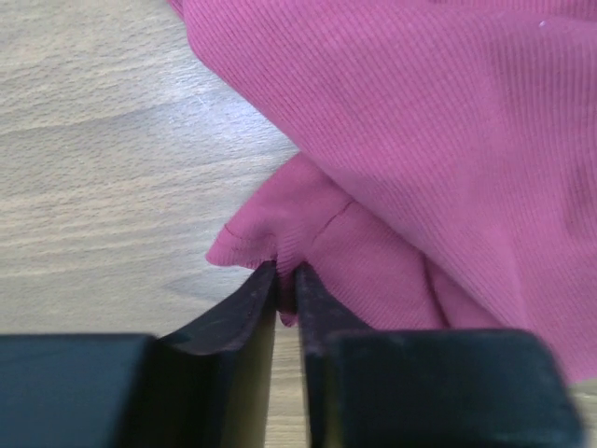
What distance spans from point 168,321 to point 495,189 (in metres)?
0.155

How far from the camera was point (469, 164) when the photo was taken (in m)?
0.106

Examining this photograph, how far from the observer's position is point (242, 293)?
105mm

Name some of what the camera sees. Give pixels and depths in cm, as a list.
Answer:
- red cloth [307,233]: 14.0 cm

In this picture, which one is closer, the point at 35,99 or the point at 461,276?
the point at 461,276

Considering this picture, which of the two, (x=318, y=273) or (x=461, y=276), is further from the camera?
(x=318, y=273)

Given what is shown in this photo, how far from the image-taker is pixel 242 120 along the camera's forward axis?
14.3cm

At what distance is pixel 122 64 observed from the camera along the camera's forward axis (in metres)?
0.142

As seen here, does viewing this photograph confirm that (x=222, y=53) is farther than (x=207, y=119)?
No

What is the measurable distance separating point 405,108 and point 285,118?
0.110 ft

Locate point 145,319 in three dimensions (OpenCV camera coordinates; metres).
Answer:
(-0.078, 0.045, 0.182)

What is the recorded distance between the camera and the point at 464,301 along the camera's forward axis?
13.0 centimetres

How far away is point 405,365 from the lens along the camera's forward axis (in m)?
0.032

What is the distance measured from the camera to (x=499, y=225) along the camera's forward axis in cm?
12.0

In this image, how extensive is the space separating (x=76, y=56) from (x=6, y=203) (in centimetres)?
8.1

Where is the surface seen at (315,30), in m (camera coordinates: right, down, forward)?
(0.004, -0.051, 0.093)

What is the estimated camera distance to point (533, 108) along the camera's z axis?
10.7 centimetres

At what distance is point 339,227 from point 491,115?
63 mm
